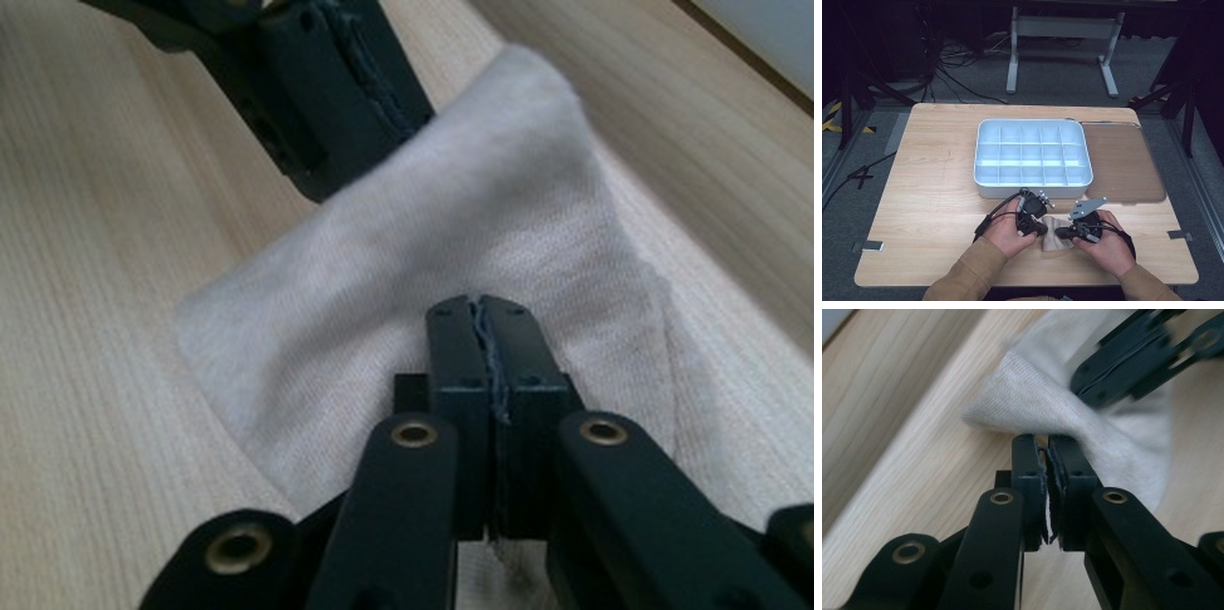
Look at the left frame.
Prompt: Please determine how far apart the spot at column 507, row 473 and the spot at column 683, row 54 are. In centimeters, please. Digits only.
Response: 13.2

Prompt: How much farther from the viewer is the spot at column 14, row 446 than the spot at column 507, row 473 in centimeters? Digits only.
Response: 6.4

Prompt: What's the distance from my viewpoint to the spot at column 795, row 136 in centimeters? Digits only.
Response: 13.0

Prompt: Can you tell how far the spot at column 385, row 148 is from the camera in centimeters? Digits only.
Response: 9.3

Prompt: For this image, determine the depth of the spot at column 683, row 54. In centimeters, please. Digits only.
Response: 14.3

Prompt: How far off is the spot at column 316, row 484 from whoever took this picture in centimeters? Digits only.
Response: 9.7

